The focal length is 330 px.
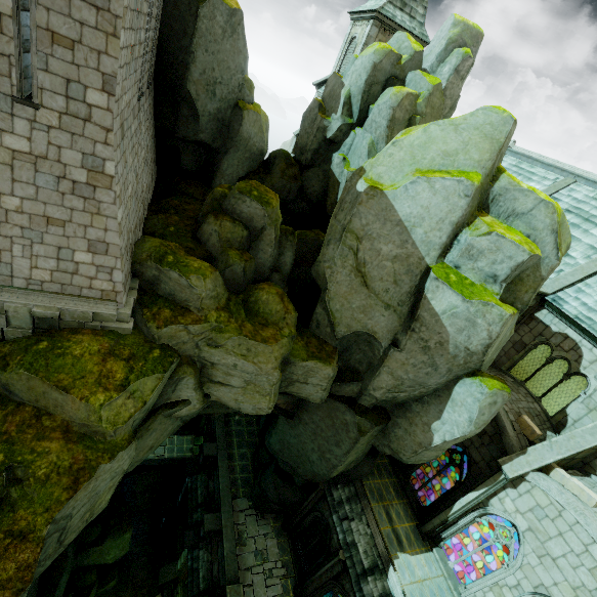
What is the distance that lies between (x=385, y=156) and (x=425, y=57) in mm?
12351

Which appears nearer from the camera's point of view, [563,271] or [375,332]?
[375,332]

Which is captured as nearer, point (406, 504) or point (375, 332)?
point (375, 332)

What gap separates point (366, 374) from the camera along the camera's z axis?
1344 centimetres

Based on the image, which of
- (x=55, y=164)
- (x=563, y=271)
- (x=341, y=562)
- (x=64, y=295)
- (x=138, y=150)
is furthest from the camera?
(x=563, y=271)

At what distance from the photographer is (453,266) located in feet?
36.7

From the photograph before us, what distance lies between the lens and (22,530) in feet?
20.3

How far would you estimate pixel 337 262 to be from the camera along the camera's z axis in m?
12.2

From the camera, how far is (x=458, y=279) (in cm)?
1095

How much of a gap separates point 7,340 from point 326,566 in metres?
17.7

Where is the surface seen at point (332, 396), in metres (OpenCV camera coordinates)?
(1.42, 4.18, 14.09)

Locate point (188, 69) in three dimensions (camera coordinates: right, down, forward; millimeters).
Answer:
(-4866, -10169, 14224)

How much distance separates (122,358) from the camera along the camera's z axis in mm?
9165

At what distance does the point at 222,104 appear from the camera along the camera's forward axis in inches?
636

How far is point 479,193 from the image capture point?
1086 cm

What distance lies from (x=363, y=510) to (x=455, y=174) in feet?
53.1

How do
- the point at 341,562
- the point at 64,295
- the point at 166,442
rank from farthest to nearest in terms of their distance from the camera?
1. the point at 166,442
2. the point at 341,562
3. the point at 64,295

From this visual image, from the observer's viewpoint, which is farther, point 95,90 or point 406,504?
point 406,504

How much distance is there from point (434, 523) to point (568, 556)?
5416 millimetres

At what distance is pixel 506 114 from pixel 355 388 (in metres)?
11.0

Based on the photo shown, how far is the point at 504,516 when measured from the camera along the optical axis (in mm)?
13934

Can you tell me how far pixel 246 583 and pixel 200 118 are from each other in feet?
81.8

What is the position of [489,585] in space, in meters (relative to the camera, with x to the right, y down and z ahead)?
(7.88, 11.82, 13.95)
